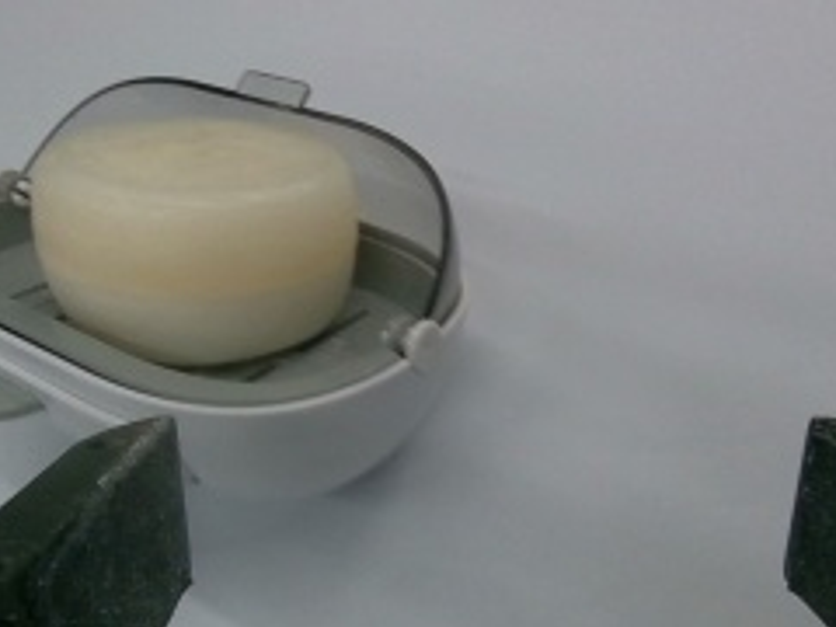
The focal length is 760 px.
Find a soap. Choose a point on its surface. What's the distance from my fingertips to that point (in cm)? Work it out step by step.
Where the fingertips would meet: pixel (487, 461), depth ≈ 11.2 cm
Soap: pixel (196, 210), depth ≈ 14.1 cm
Ahead = object depth − fingertip depth = 14.1 − 11.2 = 2.9 cm
Right of the fingertips ≈ -5.2 cm
Down from the fingertips ≈ -4.5 cm
Straight-line distance = √(ahead² + right² + down²) = √(2.9² + (-5.2)² + (-4.5)²) = 7.5 cm
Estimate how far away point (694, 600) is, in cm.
15.4
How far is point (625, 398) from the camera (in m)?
0.181
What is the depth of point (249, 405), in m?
0.132
